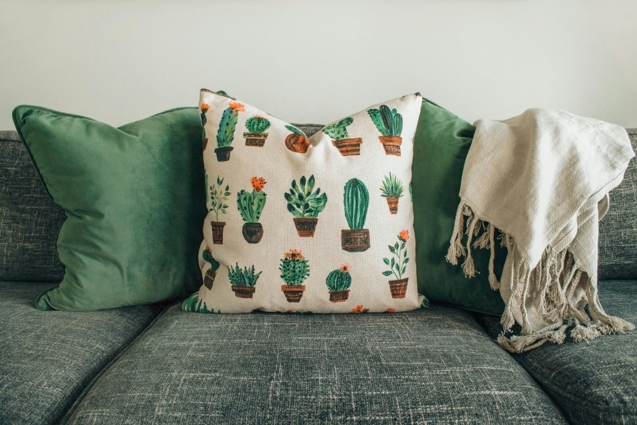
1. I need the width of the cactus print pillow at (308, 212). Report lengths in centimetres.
The cactus print pillow at (308, 212): about 40.8 centimetres.
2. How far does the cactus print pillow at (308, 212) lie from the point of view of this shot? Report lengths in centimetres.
Roughly 122.8 centimetres.
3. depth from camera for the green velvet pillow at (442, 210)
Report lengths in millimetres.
About 1316 millimetres from the camera.
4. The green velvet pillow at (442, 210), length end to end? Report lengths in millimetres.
It's 443 millimetres long.
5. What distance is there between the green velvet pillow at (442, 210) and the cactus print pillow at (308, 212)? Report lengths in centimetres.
Looks like 29.5 centimetres.
